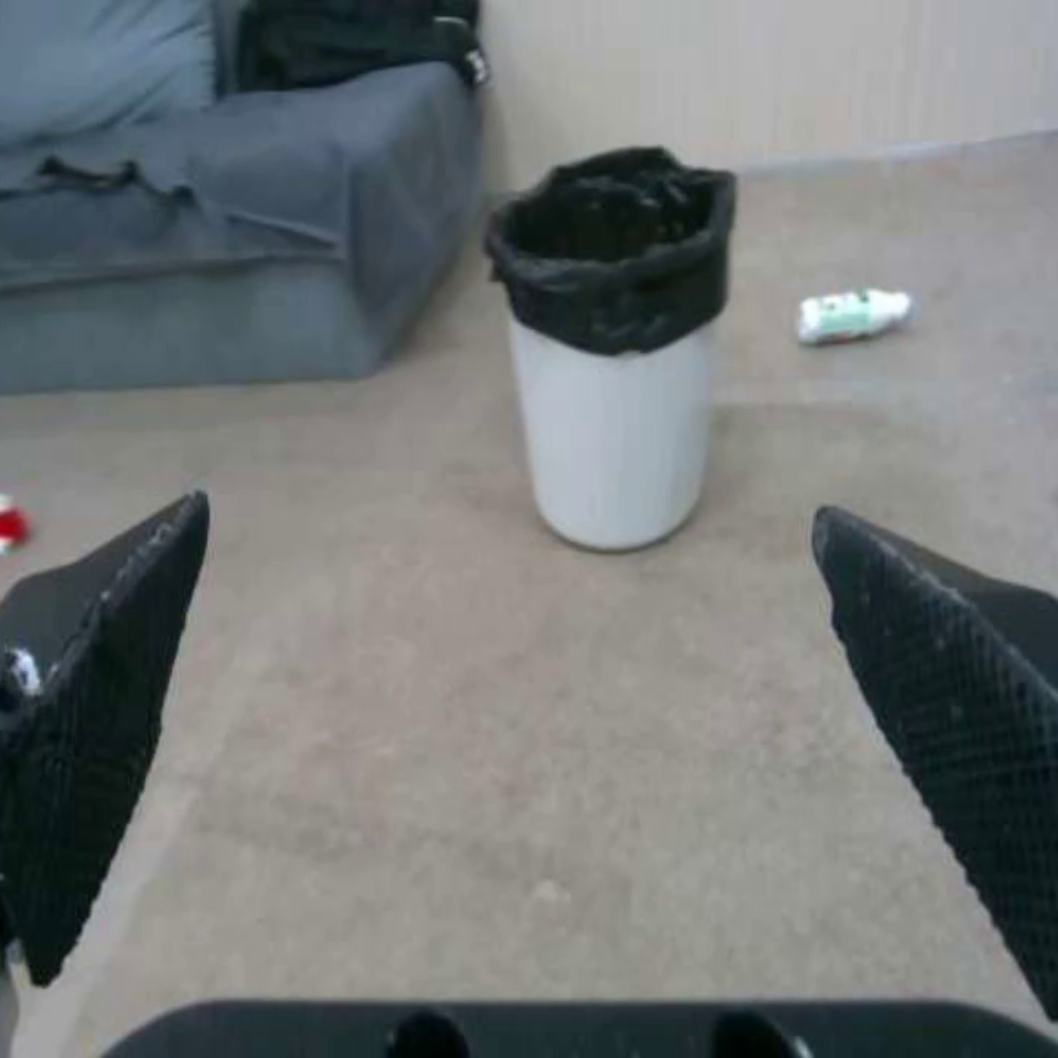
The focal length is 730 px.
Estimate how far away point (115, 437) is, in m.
1.24
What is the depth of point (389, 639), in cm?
77.1
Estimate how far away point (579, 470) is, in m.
0.76
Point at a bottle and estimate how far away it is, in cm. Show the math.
Position in the image: (863, 314)
Endpoints: (798, 324), (912, 308)
Size in pixels = sqrt((912 - 798)^2 + (324 - 308)^2) = 115 px
Real size: about 14.9 cm
Distance from the camera = focal length * real size / size in pixels = 730 * 14.9 / 115 = 94.6 cm
